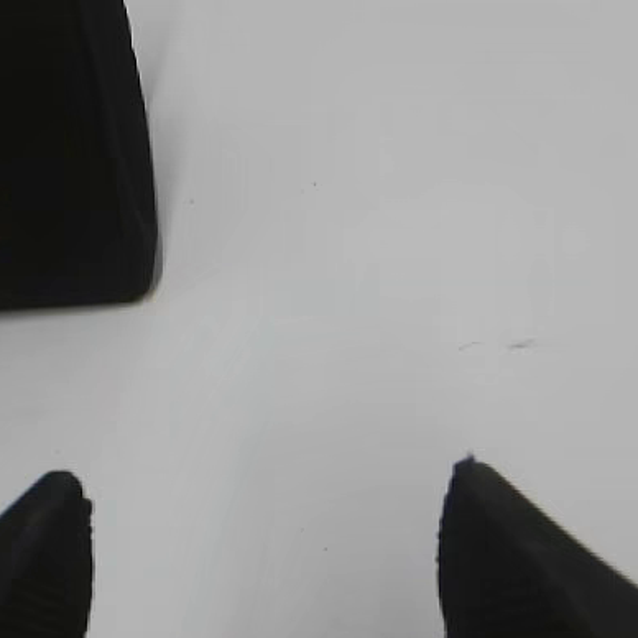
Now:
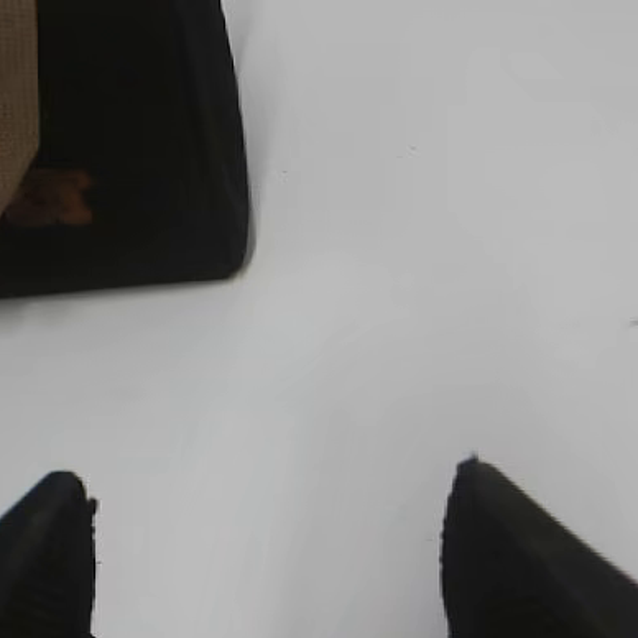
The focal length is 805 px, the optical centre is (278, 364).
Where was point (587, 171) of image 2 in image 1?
[473, 208]
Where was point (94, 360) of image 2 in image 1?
out of view
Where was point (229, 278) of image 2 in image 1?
[137, 301]
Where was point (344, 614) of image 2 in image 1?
[246, 623]
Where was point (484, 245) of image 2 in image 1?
[380, 274]
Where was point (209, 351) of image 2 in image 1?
[115, 370]
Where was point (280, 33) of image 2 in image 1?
[188, 74]
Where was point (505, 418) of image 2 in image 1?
[400, 433]
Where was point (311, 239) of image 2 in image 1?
[217, 265]
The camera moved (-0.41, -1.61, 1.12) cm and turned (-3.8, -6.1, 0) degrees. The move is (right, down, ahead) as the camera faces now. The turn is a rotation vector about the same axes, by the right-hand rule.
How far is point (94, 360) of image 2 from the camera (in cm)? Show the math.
Match in image 1: out of view, so can't triangulate
Estimated depth ≈ 38.2 cm
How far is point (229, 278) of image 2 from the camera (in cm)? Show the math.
Match in image 1: (137, 301)
Lens distortion: small
With the camera's turn undone = (137, 301) rotated by (3.8, 6.1, 0) degrees = (223, 248)
Parallax in y = 248 - 278 = -30 px
Pixels from centre = 248 - 364 = -116 px
Depth = (focal length · move down - pixels from centre · move ahead) / parallax = (805 · (-1.61) - (-116) · 1.12) / (-30) = (-1296.05 - (-129.92)) / (-30) = -1166.13 / (-30) = 38.9 cm
